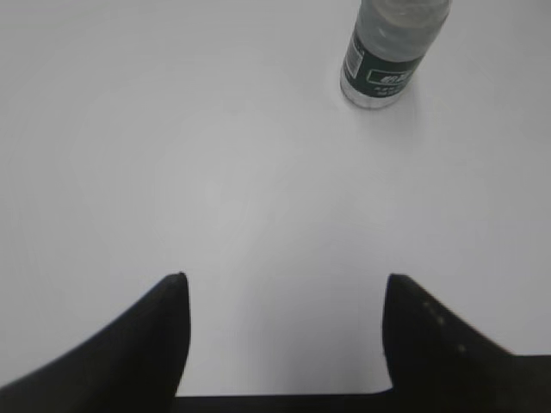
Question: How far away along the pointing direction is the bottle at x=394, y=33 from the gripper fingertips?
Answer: 8.0 inches

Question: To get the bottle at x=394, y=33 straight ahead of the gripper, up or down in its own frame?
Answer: up

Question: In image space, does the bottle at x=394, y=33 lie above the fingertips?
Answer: yes

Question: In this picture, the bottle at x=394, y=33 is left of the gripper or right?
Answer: right

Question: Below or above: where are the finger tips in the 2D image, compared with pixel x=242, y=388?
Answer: above

